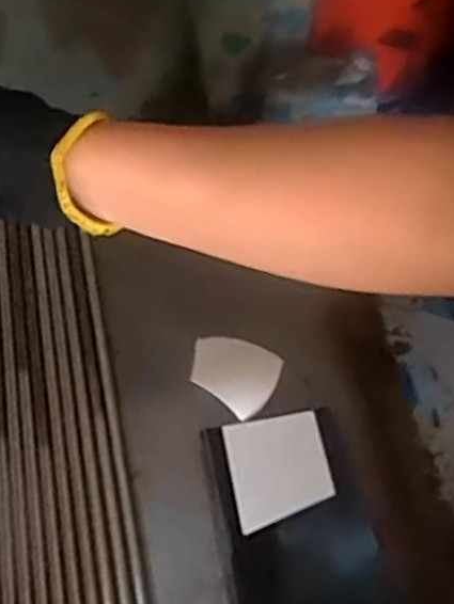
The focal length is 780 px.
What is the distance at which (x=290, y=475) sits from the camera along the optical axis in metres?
0.522

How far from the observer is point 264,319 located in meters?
0.568

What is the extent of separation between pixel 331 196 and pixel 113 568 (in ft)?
0.962

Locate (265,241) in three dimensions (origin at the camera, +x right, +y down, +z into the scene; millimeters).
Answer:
(19, -30, 394)

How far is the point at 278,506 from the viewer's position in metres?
0.515

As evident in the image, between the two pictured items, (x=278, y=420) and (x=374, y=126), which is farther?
(x=278, y=420)

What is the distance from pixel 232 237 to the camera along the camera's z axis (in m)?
0.402

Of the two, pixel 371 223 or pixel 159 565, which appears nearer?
pixel 371 223

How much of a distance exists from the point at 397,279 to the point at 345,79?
114.9 centimetres

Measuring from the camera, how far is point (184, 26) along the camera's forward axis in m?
1.594

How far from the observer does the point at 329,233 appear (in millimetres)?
370

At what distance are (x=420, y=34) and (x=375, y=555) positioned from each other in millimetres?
1238

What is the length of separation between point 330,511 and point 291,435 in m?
0.056

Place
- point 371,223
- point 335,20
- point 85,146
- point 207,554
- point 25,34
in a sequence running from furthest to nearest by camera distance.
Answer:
point 25,34 → point 335,20 → point 207,554 → point 85,146 → point 371,223

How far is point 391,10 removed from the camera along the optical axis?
1.449 meters

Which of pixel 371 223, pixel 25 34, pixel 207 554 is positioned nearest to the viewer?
pixel 371 223

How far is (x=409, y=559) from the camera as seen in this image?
495 millimetres

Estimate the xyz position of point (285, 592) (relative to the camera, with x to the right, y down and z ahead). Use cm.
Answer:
(3.7, 18.6, 49.4)

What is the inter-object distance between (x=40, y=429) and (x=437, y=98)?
1372 mm

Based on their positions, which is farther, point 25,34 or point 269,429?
point 25,34

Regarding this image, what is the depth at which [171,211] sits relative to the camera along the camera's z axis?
16.00 inches

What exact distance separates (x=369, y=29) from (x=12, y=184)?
3.974 ft

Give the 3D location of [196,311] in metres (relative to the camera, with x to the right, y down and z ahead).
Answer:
(-0.023, 0.007, 0.573)
